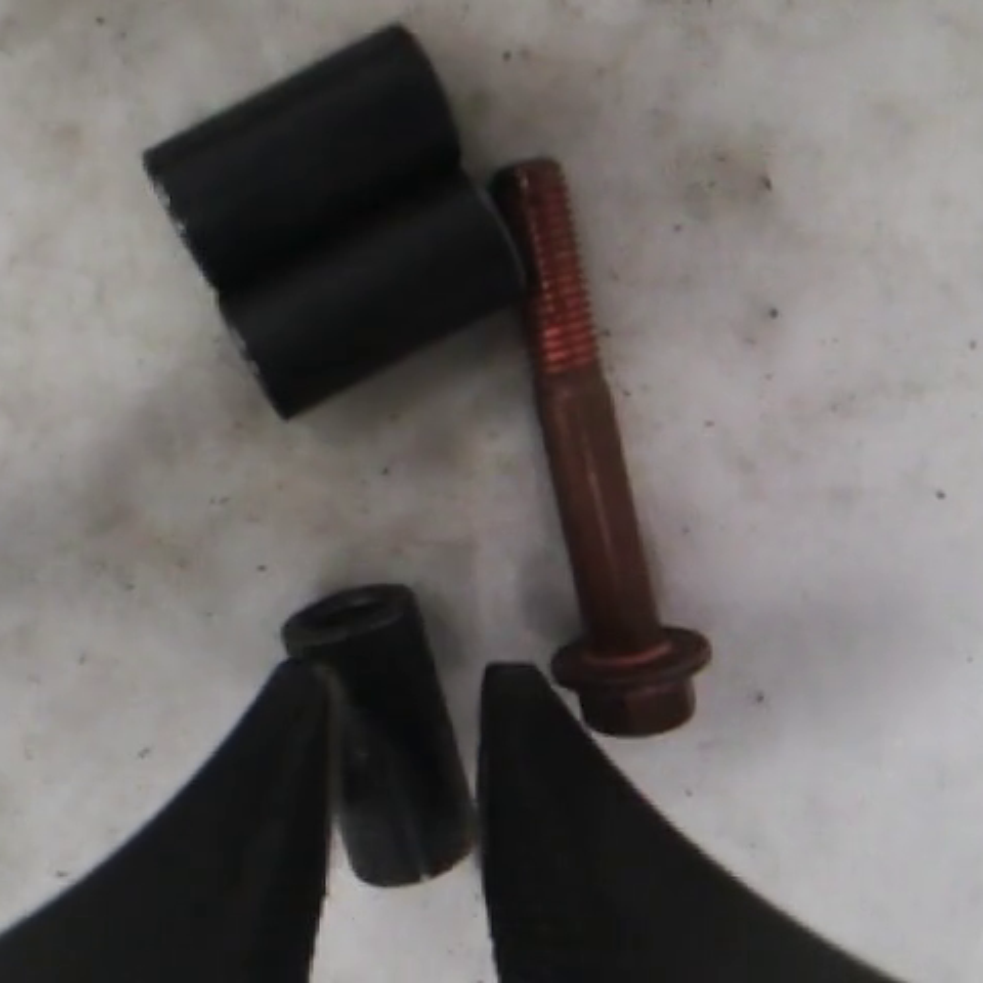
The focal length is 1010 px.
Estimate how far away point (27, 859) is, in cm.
13.5
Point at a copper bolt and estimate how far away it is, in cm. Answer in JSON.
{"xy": [592, 472], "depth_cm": 12.7}
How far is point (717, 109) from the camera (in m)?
0.132
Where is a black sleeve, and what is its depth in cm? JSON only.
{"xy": [383, 748], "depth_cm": 12.0}
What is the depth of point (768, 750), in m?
0.146
